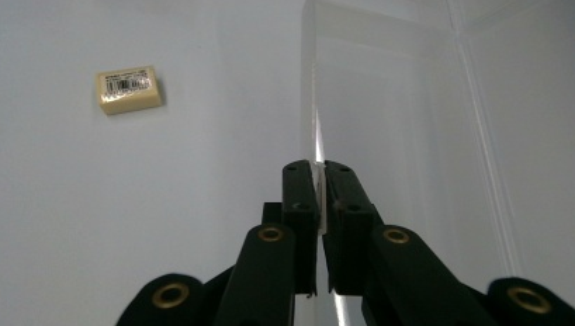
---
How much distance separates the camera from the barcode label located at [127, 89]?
175 mm.
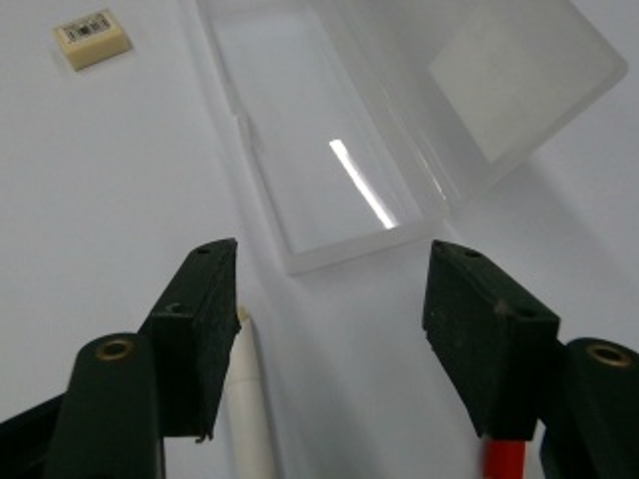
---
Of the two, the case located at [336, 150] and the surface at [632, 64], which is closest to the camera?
The case located at [336, 150].
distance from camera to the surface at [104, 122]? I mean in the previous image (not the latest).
178 mm.
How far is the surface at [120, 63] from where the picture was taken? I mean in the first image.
197 mm.
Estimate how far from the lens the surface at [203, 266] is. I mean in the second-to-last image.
153 mm.
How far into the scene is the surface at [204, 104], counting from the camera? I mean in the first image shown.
193 mm.
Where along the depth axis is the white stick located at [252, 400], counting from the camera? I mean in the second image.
154 mm.
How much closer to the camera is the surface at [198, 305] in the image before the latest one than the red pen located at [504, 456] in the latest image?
107 mm.
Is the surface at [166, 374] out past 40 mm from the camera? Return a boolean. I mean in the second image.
True
